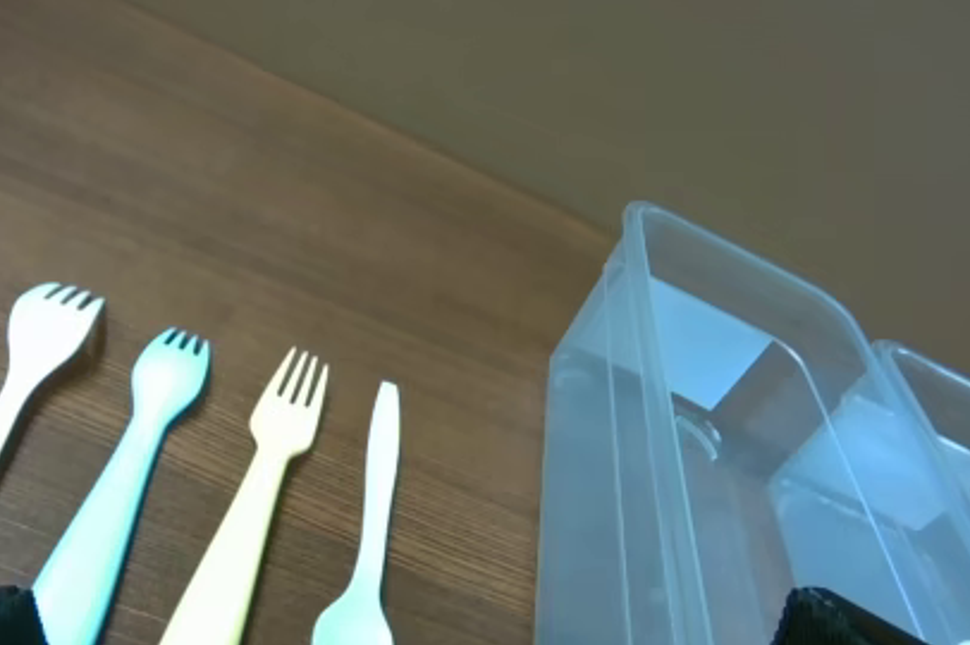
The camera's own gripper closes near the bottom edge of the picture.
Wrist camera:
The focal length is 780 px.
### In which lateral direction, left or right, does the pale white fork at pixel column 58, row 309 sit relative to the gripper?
My answer: left.

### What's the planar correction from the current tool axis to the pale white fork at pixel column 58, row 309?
It's 0.134 meters to the left and 0.041 meters down in the gripper's frame.

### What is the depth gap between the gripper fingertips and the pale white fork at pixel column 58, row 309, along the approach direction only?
About 0.195 meters, forward only.

